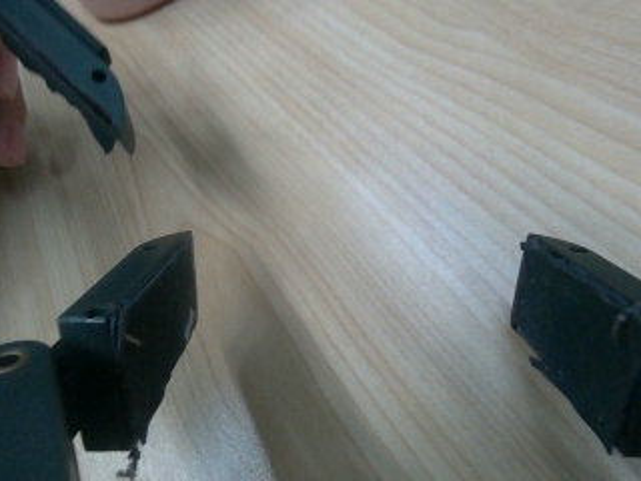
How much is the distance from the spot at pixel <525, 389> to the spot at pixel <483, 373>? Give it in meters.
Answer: ~0.009 metres
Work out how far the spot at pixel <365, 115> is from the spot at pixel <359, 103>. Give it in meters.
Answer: ~0.007 metres
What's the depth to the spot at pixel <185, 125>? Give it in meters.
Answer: ~0.171 metres
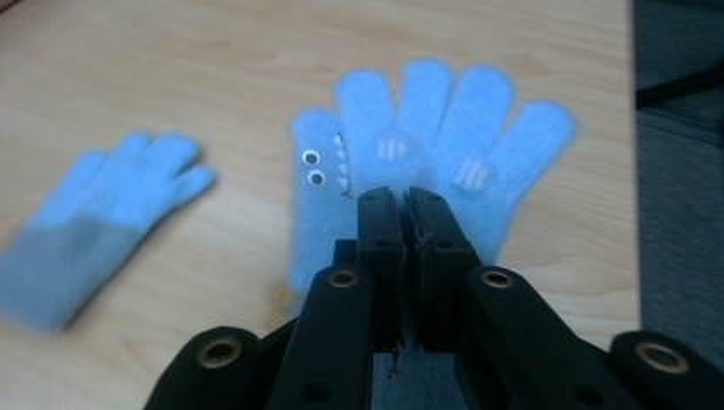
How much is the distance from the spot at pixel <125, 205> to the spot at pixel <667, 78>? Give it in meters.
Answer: ~1.549 metres
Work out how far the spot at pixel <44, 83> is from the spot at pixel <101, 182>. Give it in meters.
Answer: ~0.123 metres
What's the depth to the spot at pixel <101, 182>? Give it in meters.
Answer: ~0.222 metres
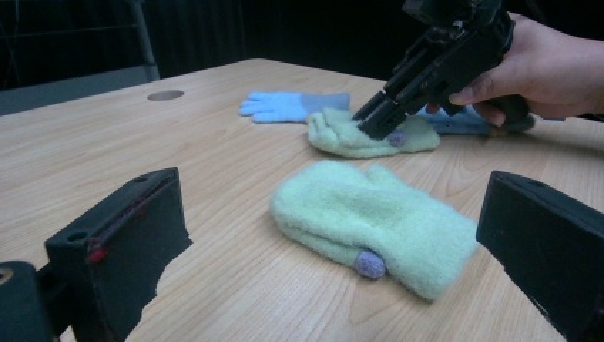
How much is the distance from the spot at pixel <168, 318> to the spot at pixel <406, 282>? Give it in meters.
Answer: ~0.115 metres
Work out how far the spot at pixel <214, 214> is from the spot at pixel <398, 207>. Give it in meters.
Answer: ~0.119 metres
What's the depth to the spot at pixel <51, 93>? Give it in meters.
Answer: ~1.338 metres
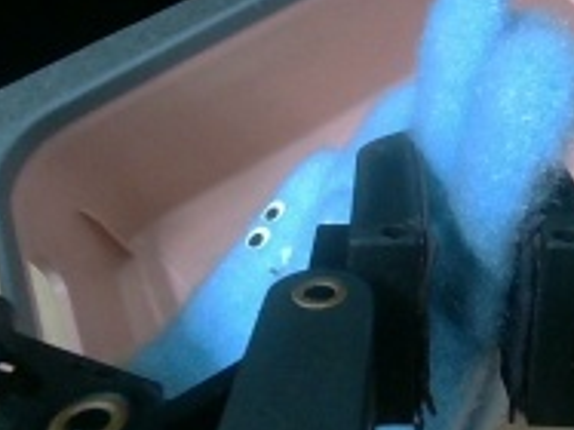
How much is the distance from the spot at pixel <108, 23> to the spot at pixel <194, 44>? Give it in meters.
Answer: ~1.049 metres
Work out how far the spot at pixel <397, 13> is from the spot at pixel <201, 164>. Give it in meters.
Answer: ~0.125 metres
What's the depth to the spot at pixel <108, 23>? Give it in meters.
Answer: ~1.271 metres
